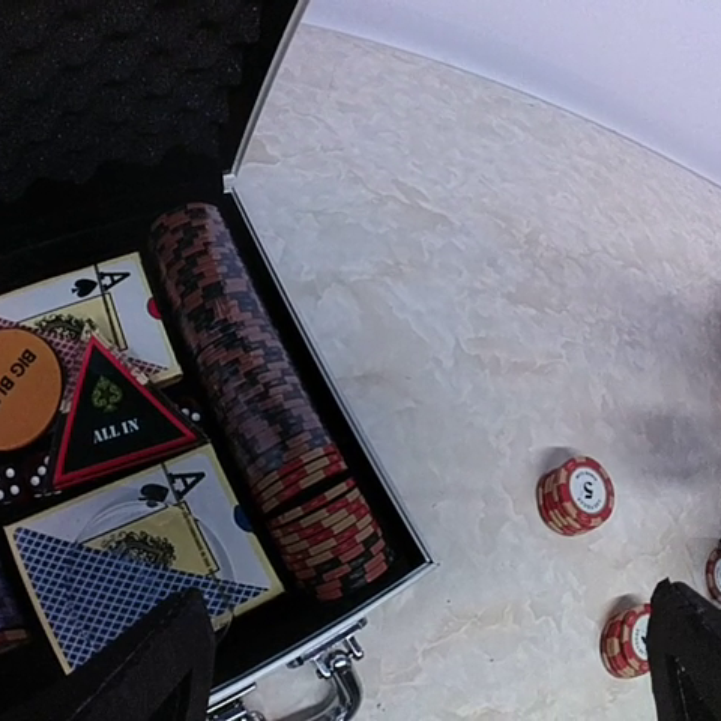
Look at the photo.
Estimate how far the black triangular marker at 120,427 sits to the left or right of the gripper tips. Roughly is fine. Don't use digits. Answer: five inches left
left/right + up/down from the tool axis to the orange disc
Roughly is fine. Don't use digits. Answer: six inches left, then zero inches up
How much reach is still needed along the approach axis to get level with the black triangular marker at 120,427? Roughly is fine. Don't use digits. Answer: four inches
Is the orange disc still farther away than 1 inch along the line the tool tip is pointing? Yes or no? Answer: yes
